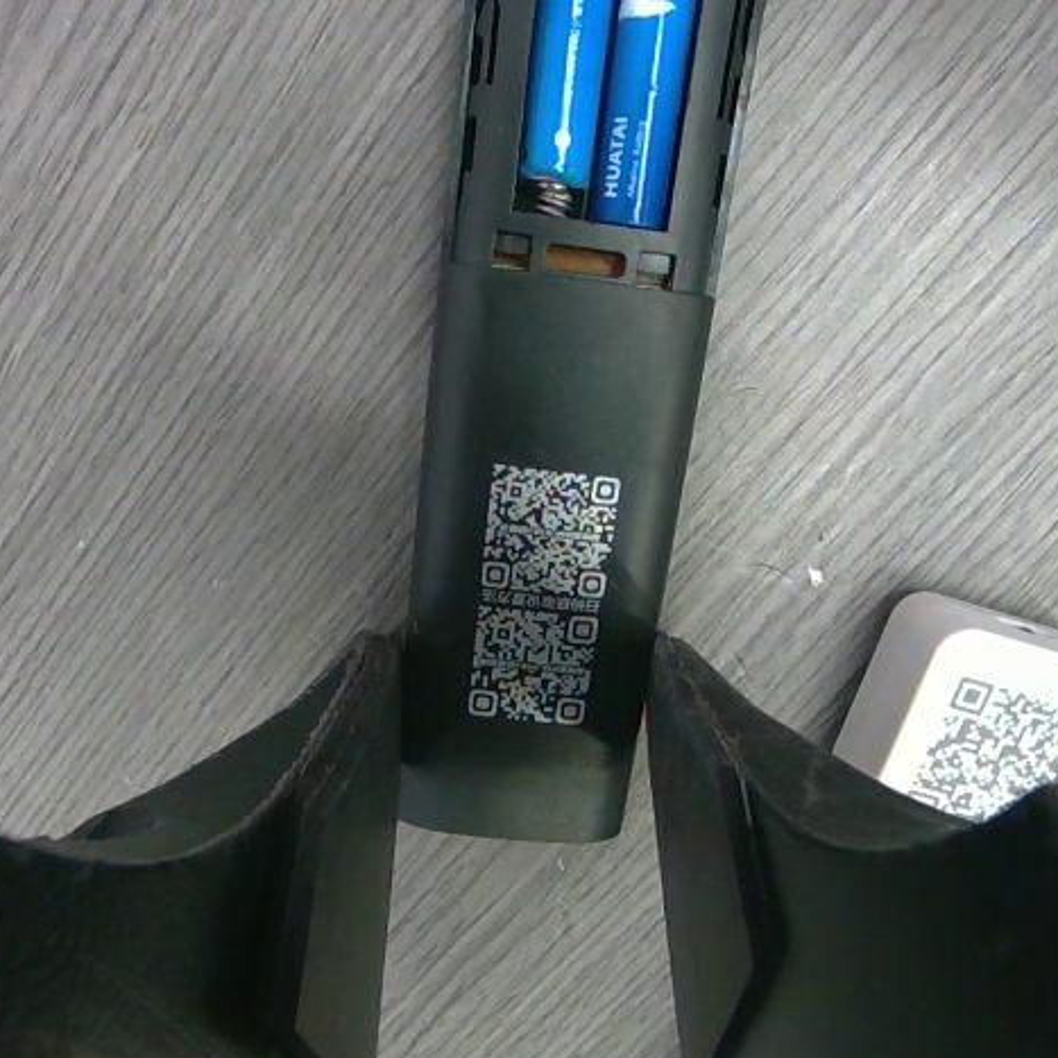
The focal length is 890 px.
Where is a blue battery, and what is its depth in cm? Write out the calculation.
Position in the image: (649, 78)
Edge pixels: (606, 105), (680, 116)
Size in the image = √((680 − 606)² + (116 − 105)²) = 75 px
Real size ≈ 1.0 cm
Depth = focal length × real size / size in the image = 890 × 1.0 / 75 = 11.9 cm
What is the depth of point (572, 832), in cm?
14.3
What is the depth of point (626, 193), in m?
0.12
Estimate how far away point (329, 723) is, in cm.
10.3
